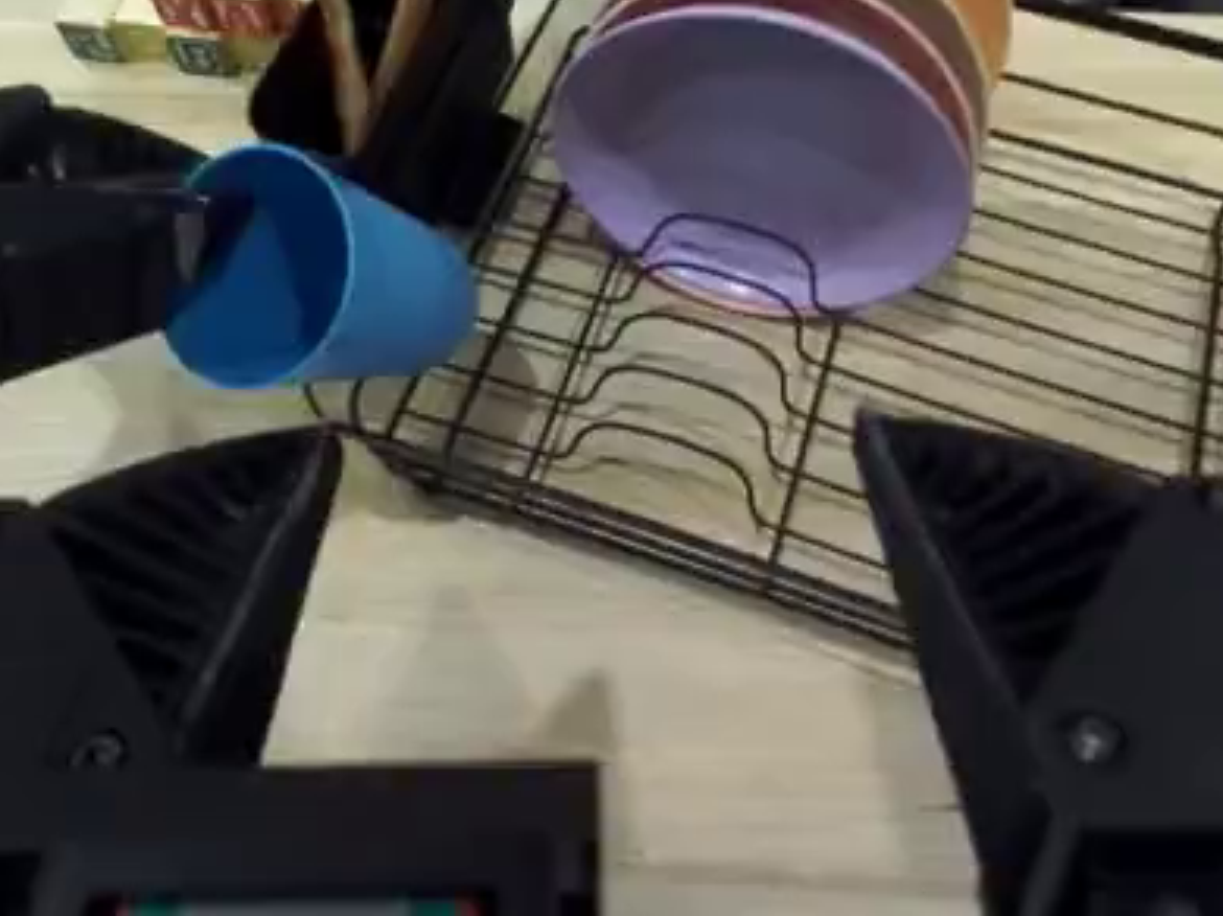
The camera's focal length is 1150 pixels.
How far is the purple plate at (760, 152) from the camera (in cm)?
46.3
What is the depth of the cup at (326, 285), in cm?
35.5
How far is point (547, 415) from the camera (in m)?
0.523
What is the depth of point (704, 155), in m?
0.496
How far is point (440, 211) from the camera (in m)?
0.533
